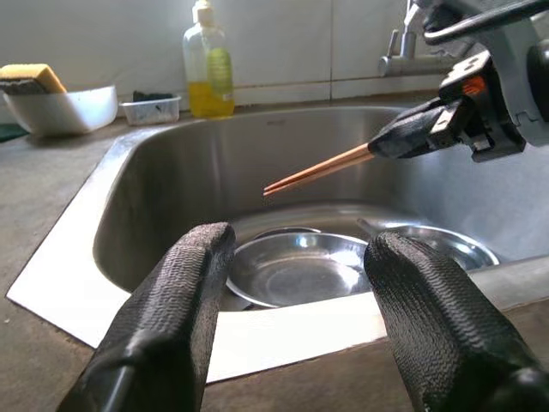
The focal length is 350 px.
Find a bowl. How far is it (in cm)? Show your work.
Pixel: (73, 112)
Opposite edges: (60, 93), (63, 134)
Apparent span = √((63 − 60)² + (134 − 93)²) = 41 px
Actual span ≈ 5.2 cm
Depth = focal length × actual span ÷ apparent span = 350 × 5.2 ÷ 41 = 44.4 cm
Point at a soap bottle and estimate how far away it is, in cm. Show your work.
Pixel: (208, 69)
Opposite edges: (185, 61), (229, 56)
Apparent span = √((229 − 185)² + (61 − 56)²) = 44 px
Actual span ≈ 6.6 cm
Depth = focal length × actual span ÷ apparent span = 350 × 6.6 ÷ 44 = 52.5 cm
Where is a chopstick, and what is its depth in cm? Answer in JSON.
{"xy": [357, 154], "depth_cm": 28.1}
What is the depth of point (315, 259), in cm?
45.1
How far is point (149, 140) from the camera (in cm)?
43.7
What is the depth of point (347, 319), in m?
0.128
